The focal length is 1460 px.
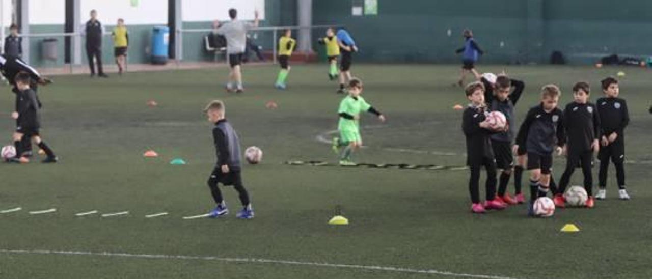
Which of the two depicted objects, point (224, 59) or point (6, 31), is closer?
point (6, 31)

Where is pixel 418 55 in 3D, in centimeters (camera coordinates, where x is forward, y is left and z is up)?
(5734, -362, 329)

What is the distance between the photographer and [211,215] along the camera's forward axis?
1519 cm

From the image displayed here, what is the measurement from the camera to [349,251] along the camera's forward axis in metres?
13.0

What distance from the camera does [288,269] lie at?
12117 mm

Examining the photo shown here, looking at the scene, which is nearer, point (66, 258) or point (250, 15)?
point (66, 258)

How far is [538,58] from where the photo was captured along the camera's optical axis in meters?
55.6

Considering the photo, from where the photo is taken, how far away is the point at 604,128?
666 inches

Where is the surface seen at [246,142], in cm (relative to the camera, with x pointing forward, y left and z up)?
(2394, 130, -5)

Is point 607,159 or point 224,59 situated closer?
point 607,159

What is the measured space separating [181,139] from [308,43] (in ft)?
111

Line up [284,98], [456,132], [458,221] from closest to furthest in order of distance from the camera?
[458,221], [456,132], [284,98]

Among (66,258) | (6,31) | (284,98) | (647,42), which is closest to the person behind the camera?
(66,258)

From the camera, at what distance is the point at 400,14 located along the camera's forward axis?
189ft

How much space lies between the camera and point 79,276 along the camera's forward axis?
1170 cm

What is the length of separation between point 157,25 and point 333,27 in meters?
8.44

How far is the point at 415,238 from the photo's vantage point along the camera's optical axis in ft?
45.3

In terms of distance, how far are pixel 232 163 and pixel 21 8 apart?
32.7 metres

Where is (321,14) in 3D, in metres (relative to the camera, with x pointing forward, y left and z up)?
(59.38, 0.18, 5.10)

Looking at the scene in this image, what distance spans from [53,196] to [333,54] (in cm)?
2623

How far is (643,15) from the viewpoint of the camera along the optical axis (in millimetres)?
54375

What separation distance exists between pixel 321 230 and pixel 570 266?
2896 millimetres

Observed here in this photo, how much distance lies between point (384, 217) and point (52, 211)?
3554mm
